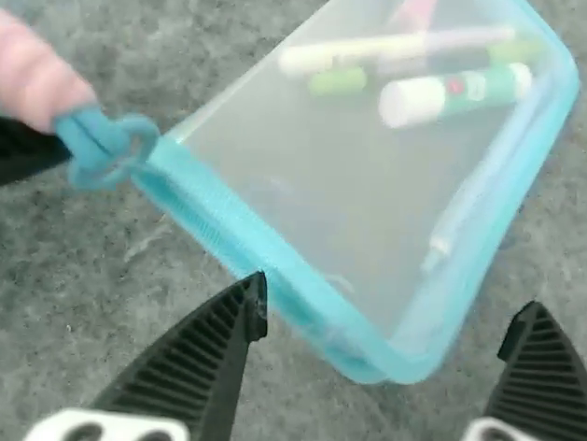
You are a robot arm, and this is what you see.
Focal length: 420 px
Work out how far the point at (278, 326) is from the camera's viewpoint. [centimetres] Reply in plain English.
The range from the camera to the point at (278, 326) is 19 centimetres.
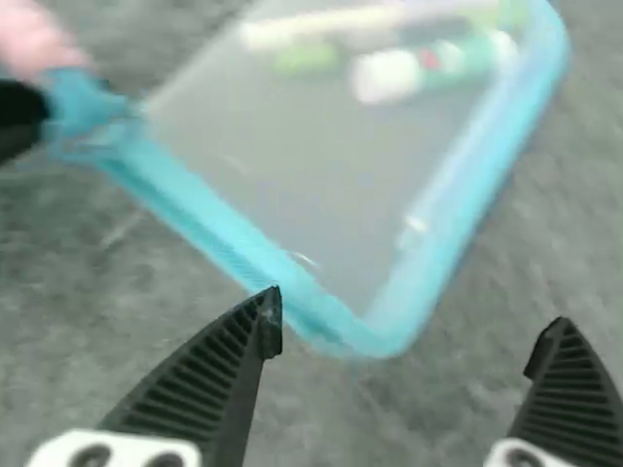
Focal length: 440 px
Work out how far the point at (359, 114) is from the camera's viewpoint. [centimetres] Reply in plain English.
The range from the camera to the point at (359, 114) is 22 centimetres.
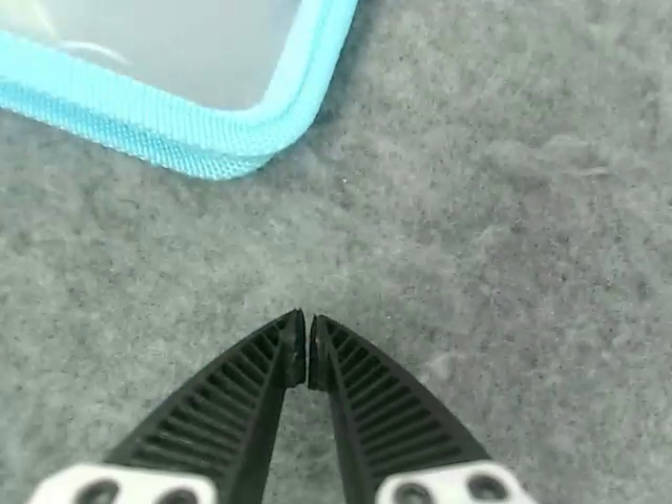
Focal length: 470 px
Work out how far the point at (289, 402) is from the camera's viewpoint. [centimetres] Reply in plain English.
The range from the camera to the point at (289, 402) is 13 centimetres.
